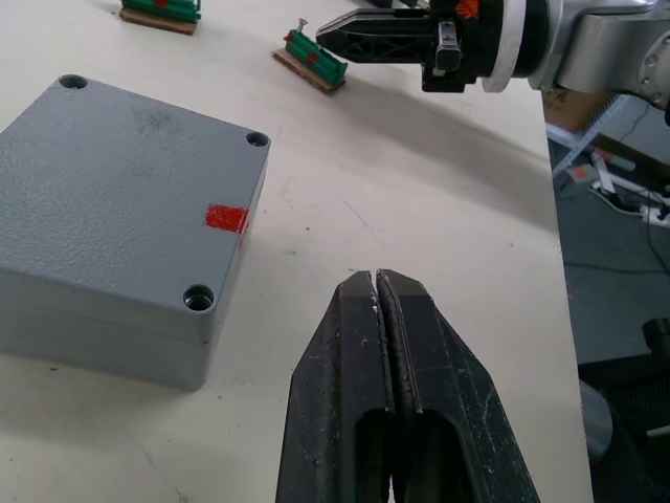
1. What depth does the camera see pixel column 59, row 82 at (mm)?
Approximately 132 millimetres.
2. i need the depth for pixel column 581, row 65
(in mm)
Approximately 247 millimetres.
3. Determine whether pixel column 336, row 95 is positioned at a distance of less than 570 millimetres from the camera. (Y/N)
Y.
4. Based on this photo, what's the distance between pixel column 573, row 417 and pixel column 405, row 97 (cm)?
Approximately 23.2 centimetres.
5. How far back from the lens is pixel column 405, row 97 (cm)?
Approximately 30.6 centimetres.
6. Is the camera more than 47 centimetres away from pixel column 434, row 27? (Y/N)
N.
